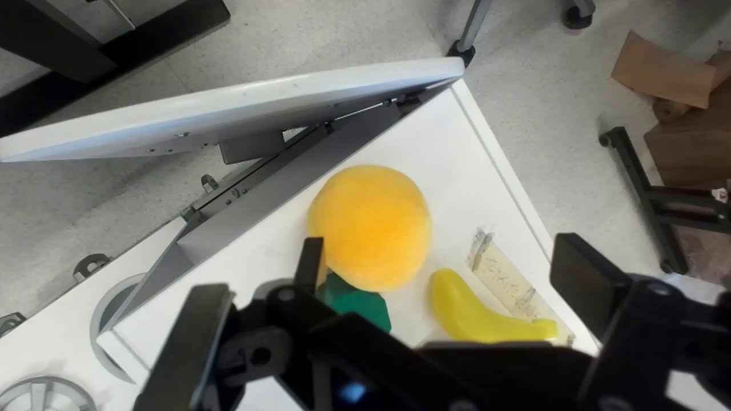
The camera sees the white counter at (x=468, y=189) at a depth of 27cm.
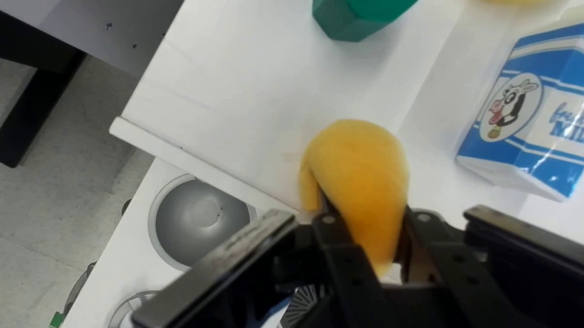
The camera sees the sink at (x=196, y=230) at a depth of 60cm.
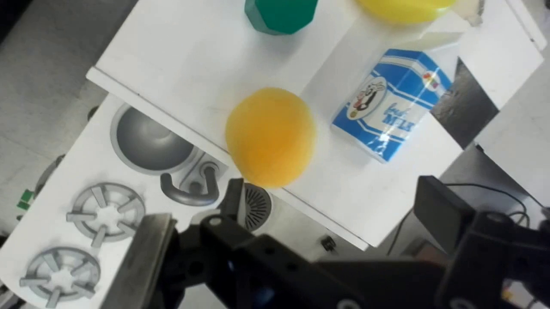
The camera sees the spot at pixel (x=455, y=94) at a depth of 28cm.
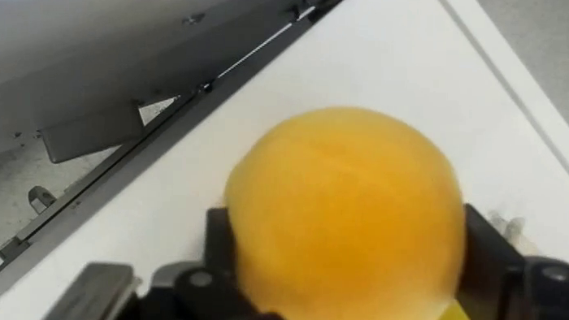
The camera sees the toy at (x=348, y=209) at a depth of 15cm.
